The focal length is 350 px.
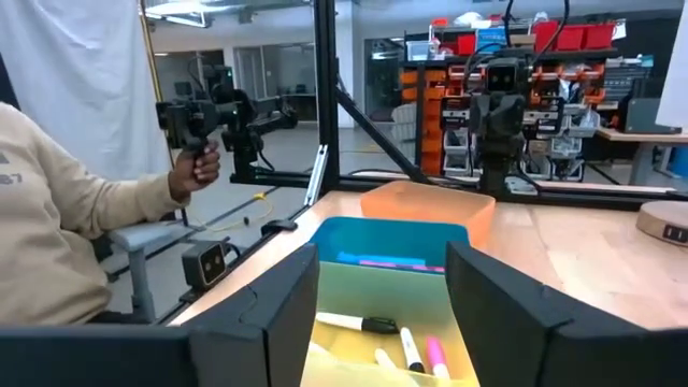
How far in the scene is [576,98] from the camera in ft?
6.78

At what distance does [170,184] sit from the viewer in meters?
0.57

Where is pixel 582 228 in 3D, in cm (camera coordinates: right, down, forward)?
(36.5, 5.2, 53.2)

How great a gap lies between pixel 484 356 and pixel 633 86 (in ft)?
8.73

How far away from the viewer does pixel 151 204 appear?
0.57 meters

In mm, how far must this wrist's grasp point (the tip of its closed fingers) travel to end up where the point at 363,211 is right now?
501

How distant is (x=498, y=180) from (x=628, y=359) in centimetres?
69.3

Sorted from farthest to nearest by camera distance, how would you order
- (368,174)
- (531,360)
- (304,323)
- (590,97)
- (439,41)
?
(439,41)
(590,97)
(368,174)
(304,323)
(531,360)

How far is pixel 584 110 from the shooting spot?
203.0 cm

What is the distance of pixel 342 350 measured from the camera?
12.21 inches

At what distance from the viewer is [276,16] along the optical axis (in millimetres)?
4040

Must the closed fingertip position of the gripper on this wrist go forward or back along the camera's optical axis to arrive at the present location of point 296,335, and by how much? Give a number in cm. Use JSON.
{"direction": "back", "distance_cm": 3.2}

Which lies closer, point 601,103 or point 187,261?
point 187,261

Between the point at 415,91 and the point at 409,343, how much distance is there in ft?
8.65

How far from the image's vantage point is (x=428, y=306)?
0.34 m

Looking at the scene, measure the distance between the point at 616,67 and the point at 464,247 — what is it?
2.65 m

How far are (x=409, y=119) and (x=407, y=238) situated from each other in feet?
8.30

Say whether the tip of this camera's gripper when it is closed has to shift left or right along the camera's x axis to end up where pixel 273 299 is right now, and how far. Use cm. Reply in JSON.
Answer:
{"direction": "left", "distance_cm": 2.5}

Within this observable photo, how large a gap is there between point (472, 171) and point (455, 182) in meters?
0.04

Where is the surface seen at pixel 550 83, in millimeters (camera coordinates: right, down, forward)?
(1218, -665, 2044)

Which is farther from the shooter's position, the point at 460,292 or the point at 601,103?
the point at 601,103

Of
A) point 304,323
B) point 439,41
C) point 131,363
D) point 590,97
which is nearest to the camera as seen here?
point 131,363

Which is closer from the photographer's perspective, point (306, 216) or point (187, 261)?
point (187, 261)

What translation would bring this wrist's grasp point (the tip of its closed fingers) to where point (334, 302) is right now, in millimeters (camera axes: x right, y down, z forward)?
(-23, 96, 260)

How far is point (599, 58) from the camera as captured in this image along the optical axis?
80.13 inches

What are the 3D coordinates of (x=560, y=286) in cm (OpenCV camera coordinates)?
(24.6, 10.5, 39.4)

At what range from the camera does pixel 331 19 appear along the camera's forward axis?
2.324ft
